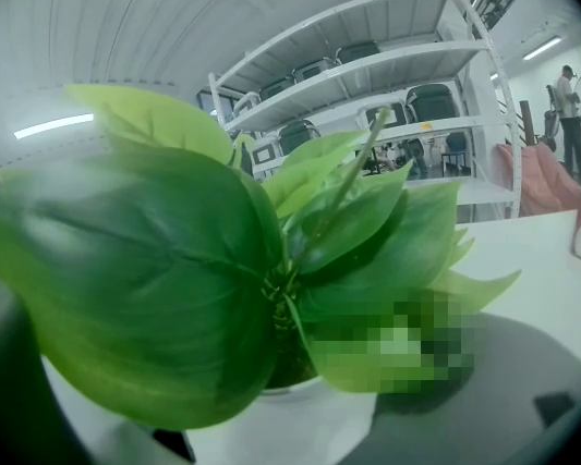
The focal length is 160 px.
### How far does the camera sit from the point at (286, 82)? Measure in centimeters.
89.6cm.

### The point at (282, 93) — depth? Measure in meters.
0.826m.

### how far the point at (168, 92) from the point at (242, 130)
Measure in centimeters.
198.7cm.

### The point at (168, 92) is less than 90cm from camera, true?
No.

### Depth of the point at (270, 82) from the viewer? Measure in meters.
0.930m.

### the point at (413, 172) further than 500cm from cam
No.

